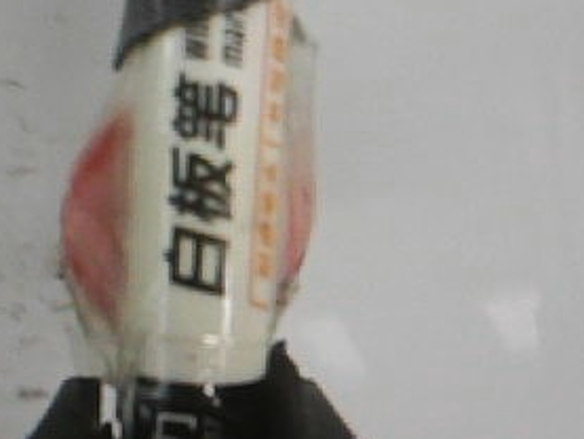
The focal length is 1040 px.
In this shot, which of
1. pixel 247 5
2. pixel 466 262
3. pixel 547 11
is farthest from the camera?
pixel 466 262

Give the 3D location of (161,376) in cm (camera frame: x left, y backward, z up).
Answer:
(1.4, -10.8, -1.6)

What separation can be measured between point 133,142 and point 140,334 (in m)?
0.020

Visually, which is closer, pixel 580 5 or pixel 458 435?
pixel 580 5

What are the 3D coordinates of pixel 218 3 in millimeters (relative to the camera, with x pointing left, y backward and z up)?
(7, -105, 22)

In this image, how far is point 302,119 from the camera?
11.5 cm

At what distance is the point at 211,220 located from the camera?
10.7 cm

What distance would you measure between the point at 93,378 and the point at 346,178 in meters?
0.103

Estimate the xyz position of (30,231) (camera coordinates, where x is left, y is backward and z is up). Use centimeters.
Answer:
(5.3, -20.6, -0.2)

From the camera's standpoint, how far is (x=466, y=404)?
0.806ft

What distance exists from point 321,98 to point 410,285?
0.162 feet

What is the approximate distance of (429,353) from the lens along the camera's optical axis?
0.237 meters

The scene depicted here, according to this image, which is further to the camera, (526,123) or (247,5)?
(526,123)

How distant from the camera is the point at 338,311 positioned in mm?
227

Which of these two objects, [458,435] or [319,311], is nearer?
[319,311]

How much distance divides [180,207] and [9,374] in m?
0.131

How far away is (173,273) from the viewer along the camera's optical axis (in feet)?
0.352

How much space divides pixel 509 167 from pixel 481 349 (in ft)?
0.149

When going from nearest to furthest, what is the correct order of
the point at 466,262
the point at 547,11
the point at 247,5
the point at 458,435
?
the point at 247,5
the point at 547,11
the point at 466,262
the point at 458,435

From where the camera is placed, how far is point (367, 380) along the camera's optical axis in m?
0.238

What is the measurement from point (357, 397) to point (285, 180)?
5.37 inches

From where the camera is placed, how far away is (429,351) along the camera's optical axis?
23.6cm

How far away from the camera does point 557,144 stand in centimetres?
21.5
